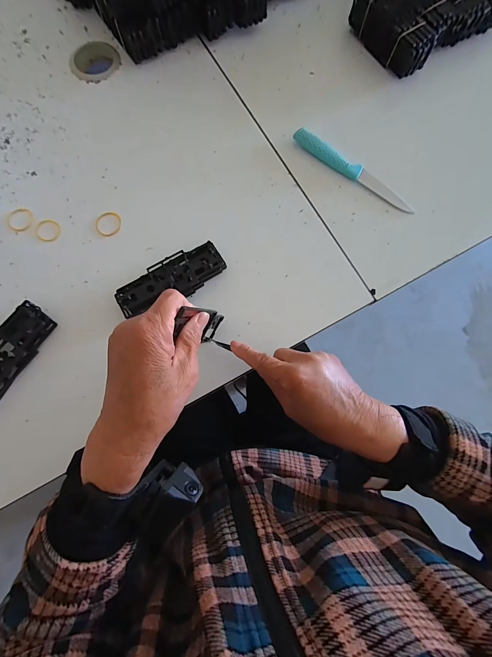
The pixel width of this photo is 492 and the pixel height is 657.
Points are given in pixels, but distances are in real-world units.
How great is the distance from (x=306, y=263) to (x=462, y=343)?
1118 millimetres

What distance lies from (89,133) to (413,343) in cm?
118.0

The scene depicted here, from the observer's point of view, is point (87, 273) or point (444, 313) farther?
point (444, 313)

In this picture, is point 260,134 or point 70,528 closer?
point 70,528

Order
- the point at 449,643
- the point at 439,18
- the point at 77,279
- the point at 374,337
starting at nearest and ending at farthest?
the point at 449,643 < the point at 77,279 < the point at 439,18 < the point at 374,337

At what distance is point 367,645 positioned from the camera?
0.163 m

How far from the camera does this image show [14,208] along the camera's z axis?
0.373 metres

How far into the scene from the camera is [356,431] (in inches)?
10.27

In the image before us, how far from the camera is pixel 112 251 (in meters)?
0.361

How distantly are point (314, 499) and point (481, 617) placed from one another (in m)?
0.173

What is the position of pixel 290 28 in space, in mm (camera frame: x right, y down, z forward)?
(67, -454, 443)

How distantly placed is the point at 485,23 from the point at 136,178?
548 mm

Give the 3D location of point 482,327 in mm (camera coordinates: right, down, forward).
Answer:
(947, -6, 1175)

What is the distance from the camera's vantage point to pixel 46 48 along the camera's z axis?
1.418ft

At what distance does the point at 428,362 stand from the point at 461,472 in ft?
3.306

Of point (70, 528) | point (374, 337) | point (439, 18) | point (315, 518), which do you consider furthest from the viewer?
point (374, 337)

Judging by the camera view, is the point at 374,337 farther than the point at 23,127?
Yes

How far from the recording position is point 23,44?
0.432m

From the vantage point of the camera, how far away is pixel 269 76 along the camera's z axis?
0.424 metres

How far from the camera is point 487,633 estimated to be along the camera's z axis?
6.74 inches

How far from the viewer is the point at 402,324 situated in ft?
3.689

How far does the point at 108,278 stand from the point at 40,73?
0.338 metres

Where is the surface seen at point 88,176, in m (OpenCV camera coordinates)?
(-0.207, -0.198, 0.383)
